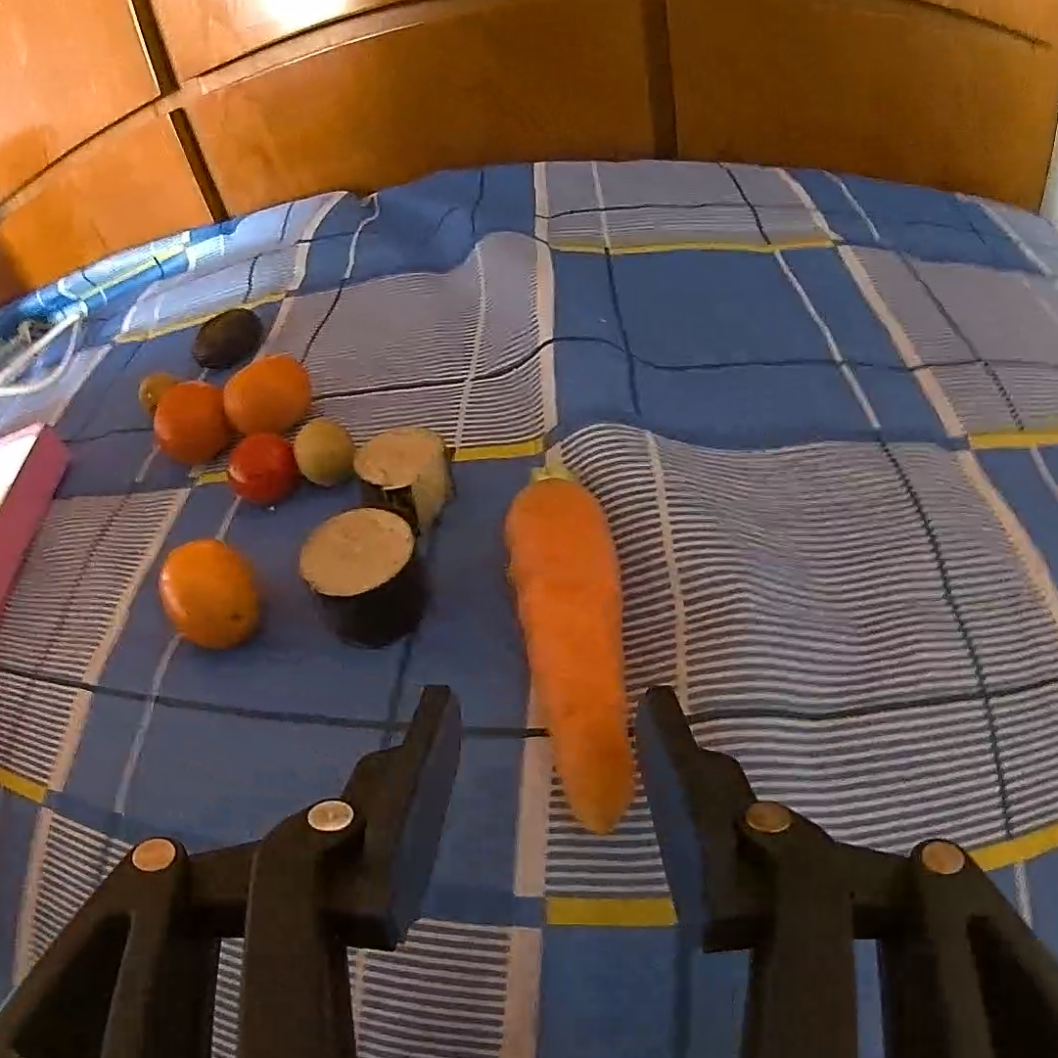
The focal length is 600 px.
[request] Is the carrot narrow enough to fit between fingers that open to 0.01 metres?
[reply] No.
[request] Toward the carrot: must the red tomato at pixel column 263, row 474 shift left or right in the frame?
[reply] right
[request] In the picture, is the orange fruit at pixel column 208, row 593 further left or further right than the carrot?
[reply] left
